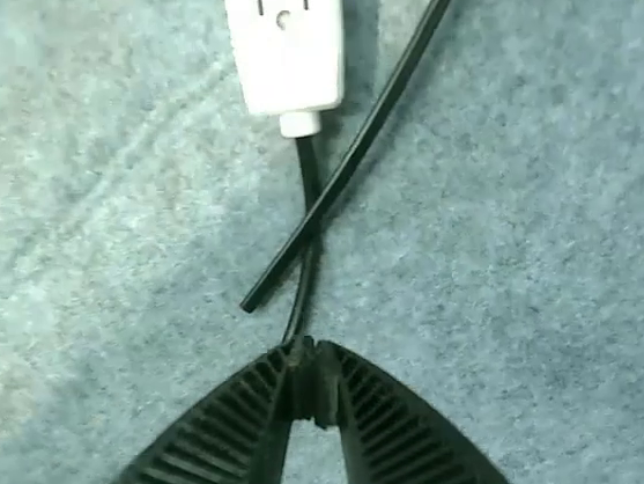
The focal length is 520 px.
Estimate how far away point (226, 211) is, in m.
0.183
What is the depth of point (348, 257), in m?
0.186
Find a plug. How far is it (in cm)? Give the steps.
Position in the image: (286, 16)
Opposite edges: (234, 56), (342, 54)
Apparent size = sqrt((342 - 234)**2 + (56 - 54)**2) = 108 px
Physical size ~ 3.0 cm
Depth = focal length * physical size / apparent size = 520 * 3.0 / 108 = 14.4 cm
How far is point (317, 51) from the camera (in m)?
0.147
